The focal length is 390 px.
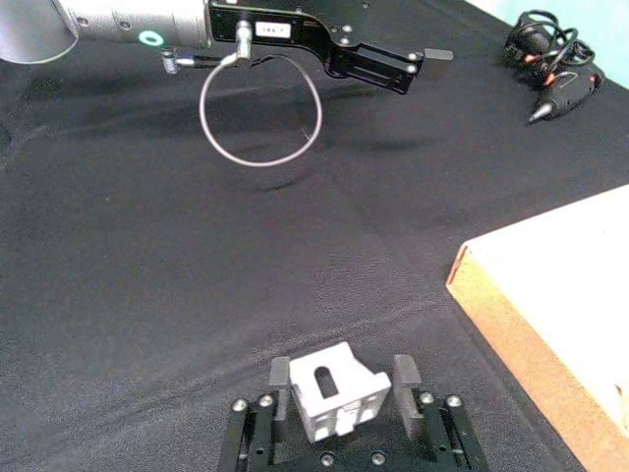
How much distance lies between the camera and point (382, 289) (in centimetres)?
23.5

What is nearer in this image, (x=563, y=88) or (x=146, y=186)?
(x=146, y=186)

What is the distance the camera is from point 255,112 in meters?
0.361

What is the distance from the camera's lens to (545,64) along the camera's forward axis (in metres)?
0.383

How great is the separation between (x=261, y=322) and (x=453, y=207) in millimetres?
162

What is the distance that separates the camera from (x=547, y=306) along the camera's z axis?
0.226 m

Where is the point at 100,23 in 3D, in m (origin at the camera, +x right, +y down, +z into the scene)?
(-0.123, -0.123, 0.221)

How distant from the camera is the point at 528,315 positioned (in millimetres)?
181

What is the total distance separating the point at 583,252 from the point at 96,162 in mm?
364

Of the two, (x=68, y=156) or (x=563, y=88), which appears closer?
(x=68, y=156)

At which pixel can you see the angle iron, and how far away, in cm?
(334, 401), 14.4 cm

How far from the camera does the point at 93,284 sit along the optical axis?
0.234 metres

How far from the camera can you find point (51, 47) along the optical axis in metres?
0.239

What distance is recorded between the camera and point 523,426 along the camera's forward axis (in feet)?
0.602

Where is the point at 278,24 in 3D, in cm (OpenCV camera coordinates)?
(-2.1, -12.7, 23.0)

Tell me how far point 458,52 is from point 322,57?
29.9cm

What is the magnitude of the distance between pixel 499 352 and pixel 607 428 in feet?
0.185
